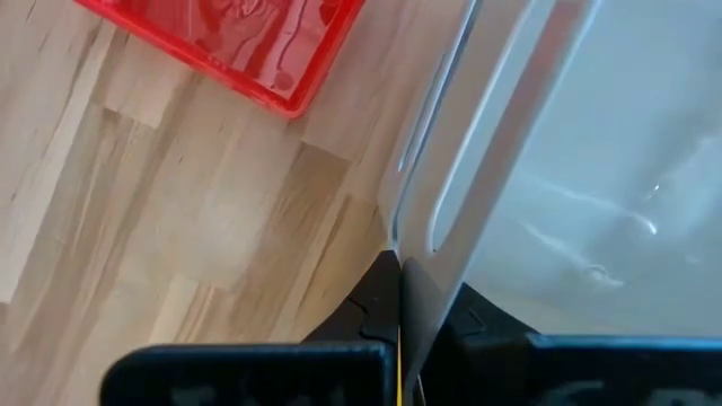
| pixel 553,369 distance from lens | 37 millimetres. |
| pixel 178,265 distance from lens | 254 millimetres. |
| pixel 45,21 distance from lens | 231 millimetres. |
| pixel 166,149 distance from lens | 245 millimetres. |
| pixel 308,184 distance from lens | 263 millimetres. |
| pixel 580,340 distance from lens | 37 millimetres. |
